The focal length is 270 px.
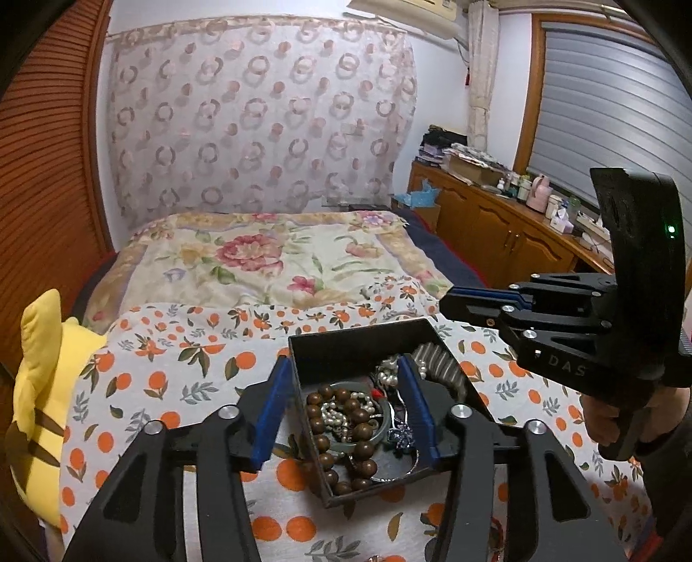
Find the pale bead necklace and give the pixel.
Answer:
(388, 378)

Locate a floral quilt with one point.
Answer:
[268,260]

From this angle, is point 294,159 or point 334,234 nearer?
point 334,234

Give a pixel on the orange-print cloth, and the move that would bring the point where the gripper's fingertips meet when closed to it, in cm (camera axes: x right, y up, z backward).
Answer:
[173,376], offset (-16.8, -4.5, -8.1)

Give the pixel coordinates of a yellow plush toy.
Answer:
(39, 381)

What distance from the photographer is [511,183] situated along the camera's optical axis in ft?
4.906

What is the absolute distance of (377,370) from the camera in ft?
0.802

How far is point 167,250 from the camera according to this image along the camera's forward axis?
83.5cm

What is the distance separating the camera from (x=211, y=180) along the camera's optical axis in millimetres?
1597

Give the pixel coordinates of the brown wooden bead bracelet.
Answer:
(342, 415)

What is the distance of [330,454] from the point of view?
0.538ft

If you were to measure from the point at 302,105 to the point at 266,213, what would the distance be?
961 millimetres

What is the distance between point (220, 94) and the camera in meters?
1.252

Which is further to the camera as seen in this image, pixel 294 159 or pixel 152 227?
pixel 294 159

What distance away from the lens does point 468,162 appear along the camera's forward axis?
149.8 cm

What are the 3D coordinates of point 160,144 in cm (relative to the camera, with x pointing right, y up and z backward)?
(-127.3, 103.0, -127.9)

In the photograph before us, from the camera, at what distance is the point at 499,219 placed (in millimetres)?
1359

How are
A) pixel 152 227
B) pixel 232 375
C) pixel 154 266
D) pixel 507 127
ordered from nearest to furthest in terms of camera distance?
pixel 232 375 → pixel 154 266 → pixel 152 227 → pixel 507 127

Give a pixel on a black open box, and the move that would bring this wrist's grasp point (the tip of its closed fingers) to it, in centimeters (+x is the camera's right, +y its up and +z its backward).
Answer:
(359, 333), offset (1.2, 0.2, -9.2)

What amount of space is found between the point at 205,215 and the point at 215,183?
70.8 cm

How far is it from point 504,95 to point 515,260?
1387mm

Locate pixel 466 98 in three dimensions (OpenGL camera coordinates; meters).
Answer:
(1.056, 1.723, -1.687)

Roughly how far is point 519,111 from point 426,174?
3.198ft
